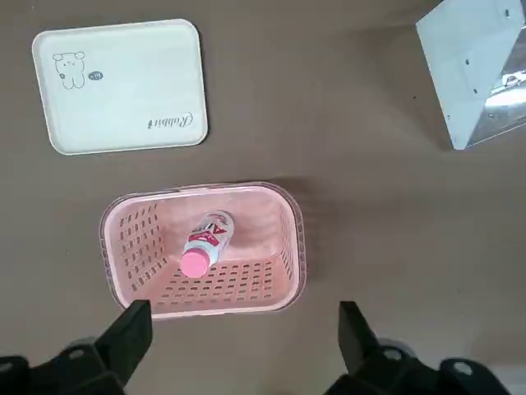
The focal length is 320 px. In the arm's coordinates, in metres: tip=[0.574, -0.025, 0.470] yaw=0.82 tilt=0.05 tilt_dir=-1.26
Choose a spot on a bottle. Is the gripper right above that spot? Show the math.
Bottle: at (205, 243)
Spot straight below the gripper: (269, 188)
Offset right in the image ~ -0.091 m
Offset up in the image ~ -0.060 m
Image right, in the arm's axes = (cos(yaw), sin(yaw)) = (cos(0.82), sin(0.82)) = (0.682, 0.731)
Image up, in the arm's axes = (-sin(yaw), cos(yaw)) = (-0.731, 0.682)
Move = offset right * image right + offset up * image up = -0.091 * (0.682, 0.731) + (-0.060) * (-0.731, 0.682) = (-0.018, -0.107) m
Goal = tip + move = (0.574, -0.025) + (-0.018, -0.107) = (0.556, -0.132) m
Length of the move = sqrt((-0.018)**2 + (-0.107)**2) = 0.109 m
Lined up (within 0.02 m)? 0.109 >= 0.02, so no
